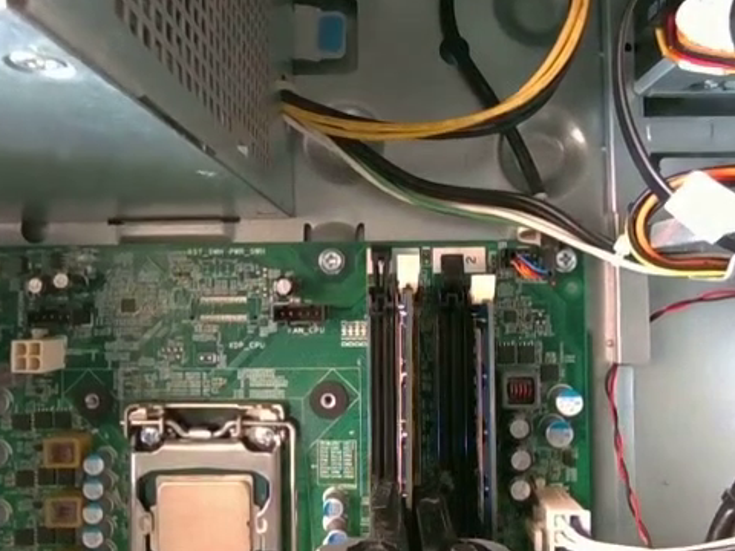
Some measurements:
[INFO] the square metal processor socket at (204,507) camera range: 18.4 cm
[INFO] est. distance the point at (469,123) to the memory stick at (403,400): 7.7 cm
[INFO] the memory stick at (403,400) camera depth: 16.8 cm
[INFO] Euclidean distance the point at (498,302) to the square metal processor socket at (204,507): 10.9 cm
[INFO] the point at (498,302) z-depth: 18.5 cm
